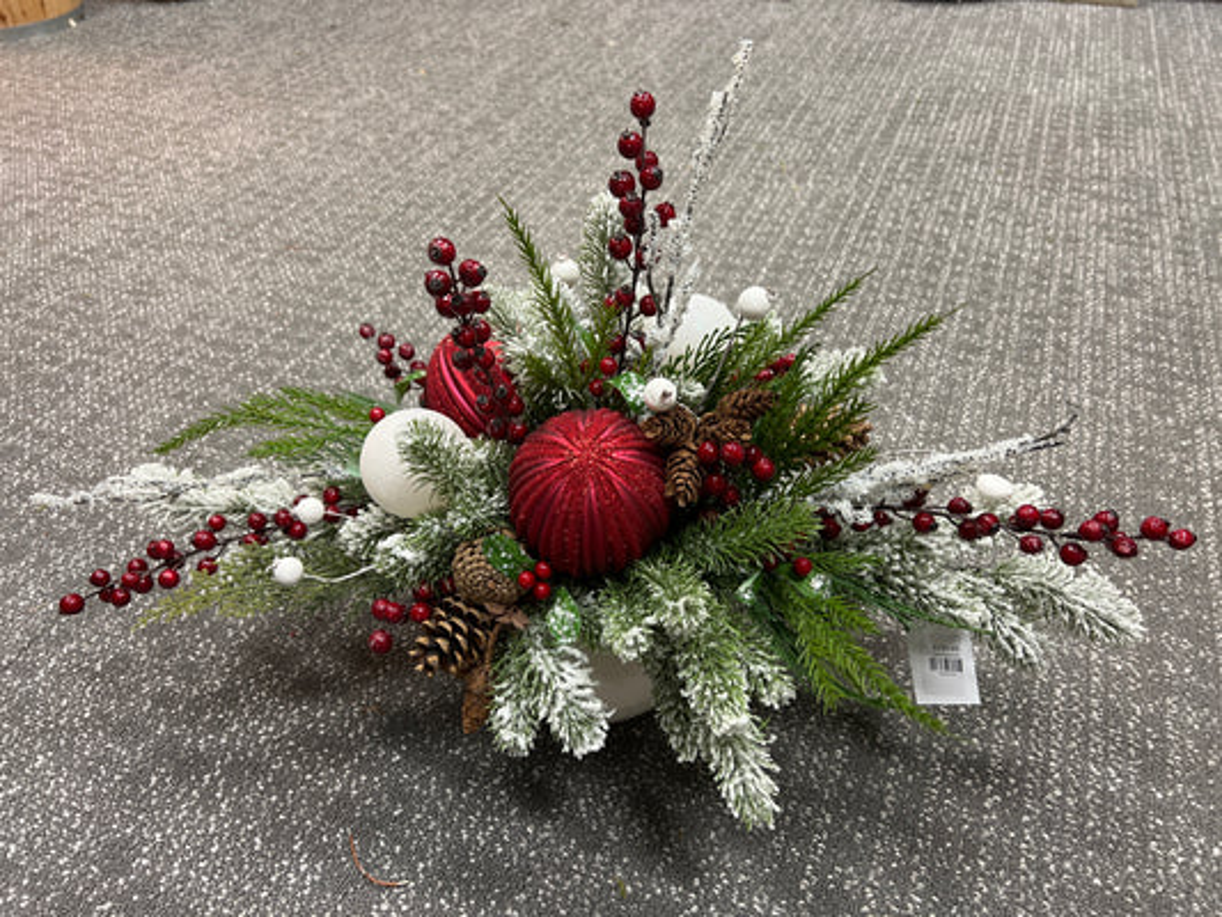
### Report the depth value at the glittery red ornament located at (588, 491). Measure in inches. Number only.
29.2

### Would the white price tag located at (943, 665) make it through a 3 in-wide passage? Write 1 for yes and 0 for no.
1

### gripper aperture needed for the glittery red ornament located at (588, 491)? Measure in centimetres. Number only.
9.5

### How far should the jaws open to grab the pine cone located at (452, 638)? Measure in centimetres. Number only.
5.2

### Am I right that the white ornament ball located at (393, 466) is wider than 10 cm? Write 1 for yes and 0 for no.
0

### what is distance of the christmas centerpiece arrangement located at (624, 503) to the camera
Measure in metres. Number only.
0.749

